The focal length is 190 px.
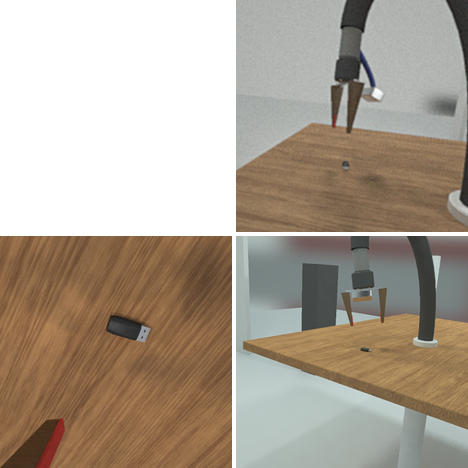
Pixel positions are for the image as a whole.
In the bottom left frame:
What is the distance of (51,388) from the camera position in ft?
0.631

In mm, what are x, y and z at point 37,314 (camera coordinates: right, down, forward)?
(-62, -30, 159)

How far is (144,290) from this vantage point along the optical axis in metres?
0.158

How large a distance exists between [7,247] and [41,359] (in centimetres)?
8.7

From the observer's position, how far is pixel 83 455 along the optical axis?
9.57 inches

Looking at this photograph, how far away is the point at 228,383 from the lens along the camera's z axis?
21.7 cm

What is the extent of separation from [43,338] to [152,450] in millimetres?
200

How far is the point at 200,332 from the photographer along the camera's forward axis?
0.182 metres

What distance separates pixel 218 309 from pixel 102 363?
0.120 meters

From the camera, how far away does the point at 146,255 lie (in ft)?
0.480

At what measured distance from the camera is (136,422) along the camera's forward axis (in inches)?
8.99

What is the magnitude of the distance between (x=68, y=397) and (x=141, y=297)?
12.2 cm

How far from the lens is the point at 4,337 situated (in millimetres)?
164

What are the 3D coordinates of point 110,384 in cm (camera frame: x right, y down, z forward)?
(-0.5, 3.3, 19.8)
